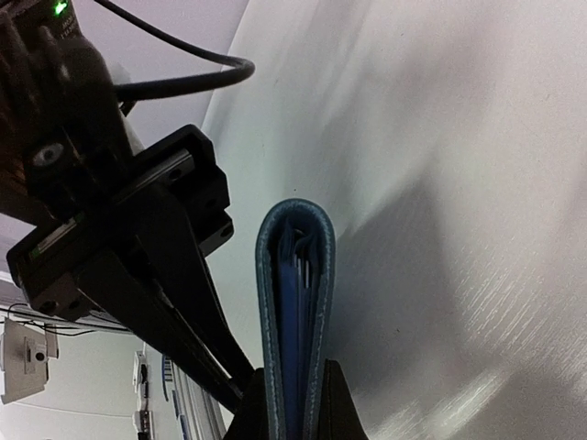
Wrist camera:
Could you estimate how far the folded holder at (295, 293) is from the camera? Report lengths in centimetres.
7.4 cm
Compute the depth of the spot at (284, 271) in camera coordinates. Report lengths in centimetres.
7.7 cm
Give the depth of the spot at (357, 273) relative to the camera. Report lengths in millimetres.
128 mm
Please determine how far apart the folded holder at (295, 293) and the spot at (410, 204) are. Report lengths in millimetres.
60 mm
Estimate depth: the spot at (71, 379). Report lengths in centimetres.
111.7 cm
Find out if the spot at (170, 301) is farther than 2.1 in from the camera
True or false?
true
